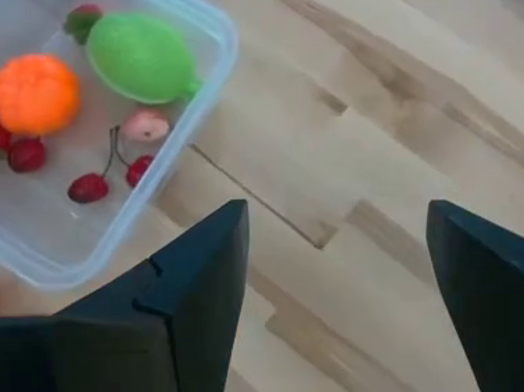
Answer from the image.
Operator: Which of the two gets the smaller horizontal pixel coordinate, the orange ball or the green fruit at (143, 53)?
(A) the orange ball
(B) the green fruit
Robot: A
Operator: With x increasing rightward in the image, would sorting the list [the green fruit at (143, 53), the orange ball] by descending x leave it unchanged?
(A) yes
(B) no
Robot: A
